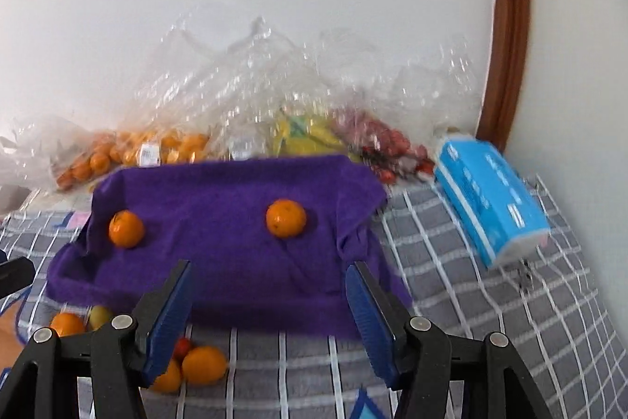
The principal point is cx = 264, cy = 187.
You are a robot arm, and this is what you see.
Give the 3D coordinates of the blue tissue pack relative to the camera origin, in m, with the axis convention x right, y down, z forward. (0.229, 0.030, 0.211)
